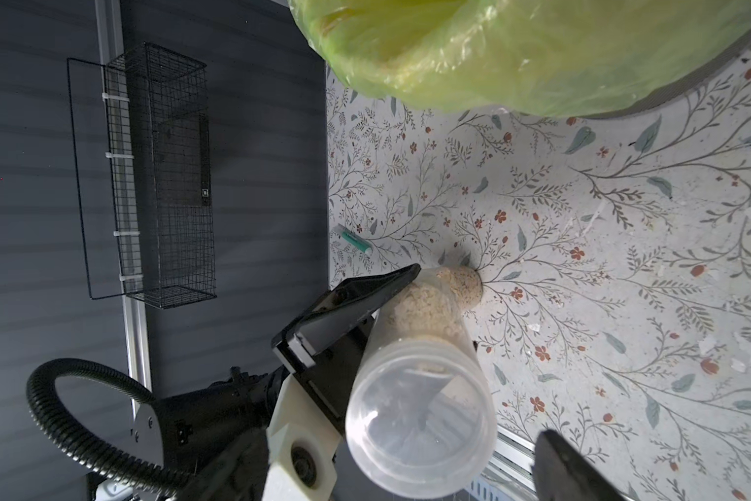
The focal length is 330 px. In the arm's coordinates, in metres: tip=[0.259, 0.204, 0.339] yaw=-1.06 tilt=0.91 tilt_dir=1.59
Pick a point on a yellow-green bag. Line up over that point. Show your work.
Yellow-green bag: at (541, 42)
Going straight down, the gripper lands at: (463, 417)
Offset right in the image ≈ 0.007 m
Offset up in the image ≈ 0.120 m
Image right, in the arm's axes = (cos(yaw), sin(yaw)) = (cos(-1.06), sin(-1.06)) = (0.489, -0.872)
Image up, in the arm's axes = (-sin(yaw), cos(yaw)) = (0.872, 0.489)
Move = offset right × image right + offset up × image up = 0.007 × (0.489, -0.872) + 0.120 × (0.872, 0.489) = (0.108, 0.053) m
New position = tip + move = (0.259, 0.204) + (0.108, 0.053) = (0.367, 0.257) m
Length of the move = √(0.108² + 0.053²) = 0.120 m
Already lined up (within 0.02 m)? 0.120 ≥ 0.02, so no
